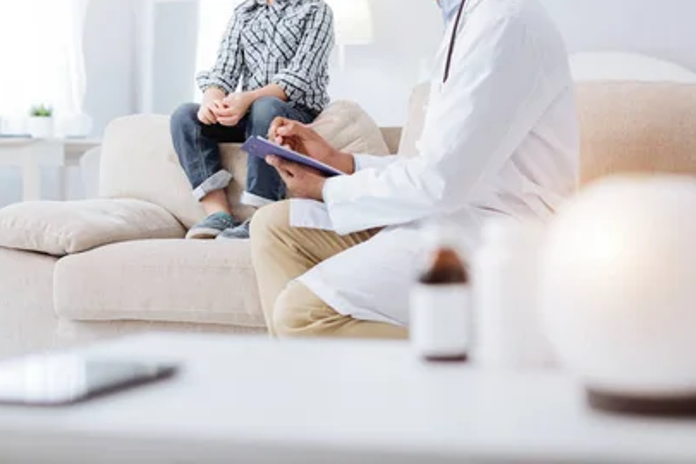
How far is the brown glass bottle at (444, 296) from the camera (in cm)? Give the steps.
Edge pixels: (442, 246), (442, 361)
Actual size ≈ 11.1 cm
Apparent size = 361 - 246 = 115 px
Focal length ≈ 1330 px
Distance = focal length × actual size / apparent size = 1330 × 11.1 / 115 = 128.4 cm
